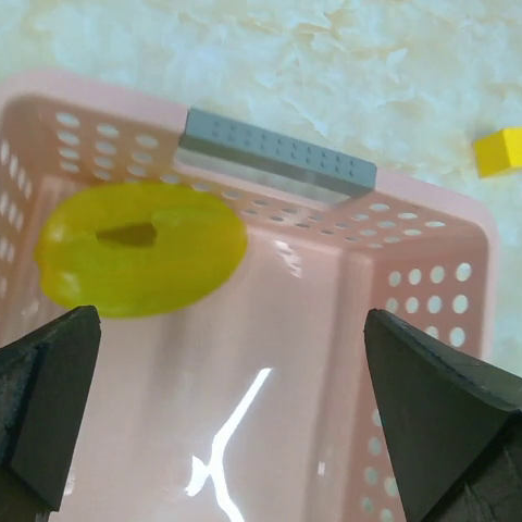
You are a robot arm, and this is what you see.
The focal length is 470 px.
If a text caption were centered exactly between the lumpy yellow toy fruit at (141,244) and the grey handle strip, on which side of the caption would the lumpy yellow toy fruit at (141,244) be: right or left?
(1) left
(2) right
(1)
Left or right: which direction should I push the lumpy yellow toy fruit at (141,244) to widen its gap from the photo's centre line?
(1) right
(2) left
(2)
Trimming the image from the bottom edge upward, which of the lumpy yellow toy fruit at (141,244) or the grey handle strip stays visible longer?
(1) the lumpy yellow toy fruit
(2) the grey handle strip
(2)
